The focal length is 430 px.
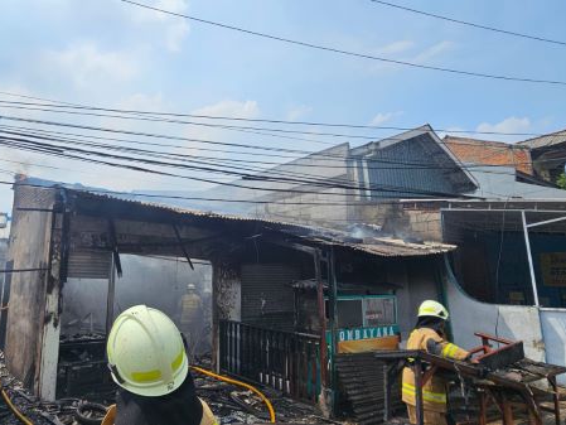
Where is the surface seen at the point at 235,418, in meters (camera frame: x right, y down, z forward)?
(-0.81, 3.39, 7.00)

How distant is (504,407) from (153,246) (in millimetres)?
6446

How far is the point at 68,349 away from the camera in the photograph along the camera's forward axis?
794cm

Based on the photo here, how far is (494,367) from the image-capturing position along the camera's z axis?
469cm

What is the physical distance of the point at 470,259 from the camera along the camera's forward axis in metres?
13.2

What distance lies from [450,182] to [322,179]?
6.39m

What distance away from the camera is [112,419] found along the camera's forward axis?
1.98 metres

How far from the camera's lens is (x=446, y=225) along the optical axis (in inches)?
488

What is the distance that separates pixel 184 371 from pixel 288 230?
794 cm

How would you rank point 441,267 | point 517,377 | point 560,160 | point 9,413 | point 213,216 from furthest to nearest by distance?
1. point 560,160
2. point 441,267
3. point 213,216
4. point 9,413
5. point 517,377

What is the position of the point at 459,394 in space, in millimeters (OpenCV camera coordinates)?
(2961, 3116, 7873)

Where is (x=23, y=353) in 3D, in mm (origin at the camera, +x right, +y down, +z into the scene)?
(-5240, 2864, 7933)

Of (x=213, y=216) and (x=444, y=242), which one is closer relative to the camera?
(x=213, y=216)

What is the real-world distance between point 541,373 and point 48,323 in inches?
280

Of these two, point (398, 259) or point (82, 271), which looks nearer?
point (82, 271)

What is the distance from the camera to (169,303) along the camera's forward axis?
552 inches

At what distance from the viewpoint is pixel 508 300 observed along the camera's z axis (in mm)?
14829

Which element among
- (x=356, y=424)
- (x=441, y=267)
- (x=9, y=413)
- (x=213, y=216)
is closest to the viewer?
(x=9, y=413)

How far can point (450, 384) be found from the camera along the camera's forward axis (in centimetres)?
558

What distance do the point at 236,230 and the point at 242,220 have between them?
3.69ft

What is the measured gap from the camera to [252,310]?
1027 cm

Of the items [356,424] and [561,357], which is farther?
[561,357]

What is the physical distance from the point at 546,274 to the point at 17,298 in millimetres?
15906
